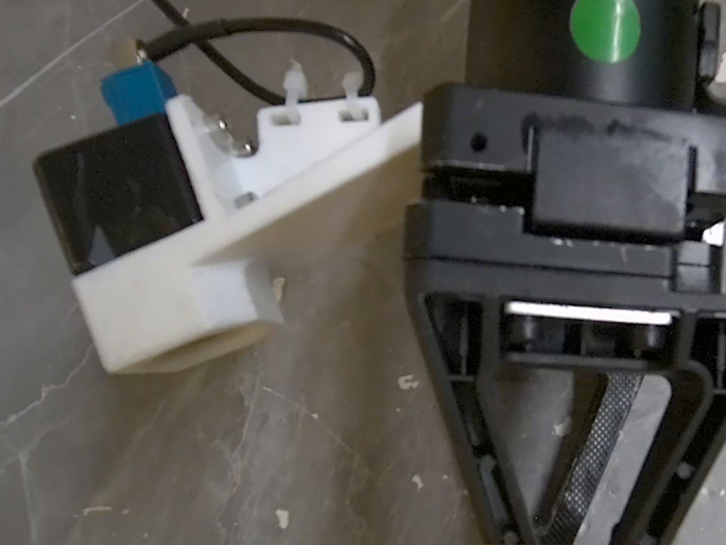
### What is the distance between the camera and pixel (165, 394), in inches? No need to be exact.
9 in

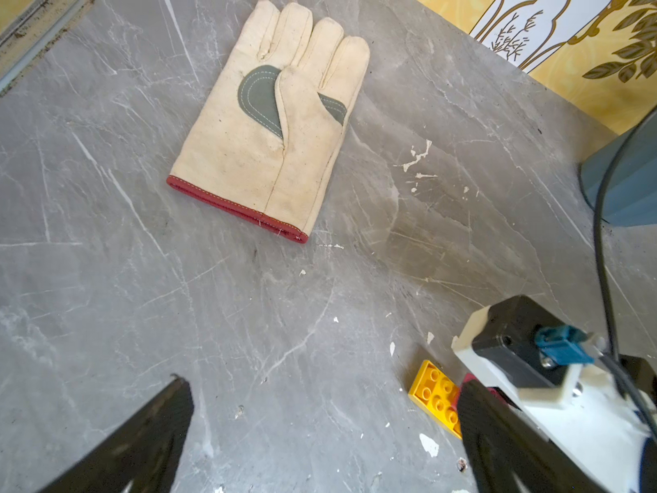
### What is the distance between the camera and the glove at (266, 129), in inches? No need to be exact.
10 in

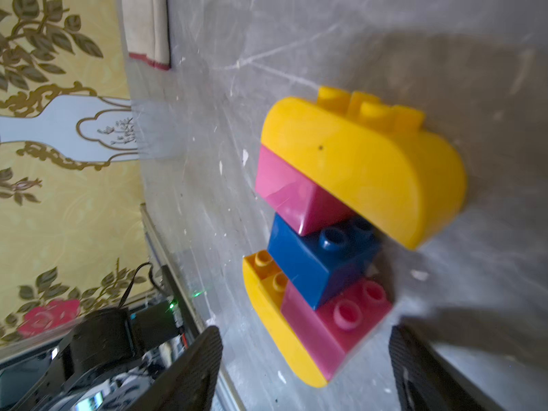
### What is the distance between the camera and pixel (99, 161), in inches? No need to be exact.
21 in

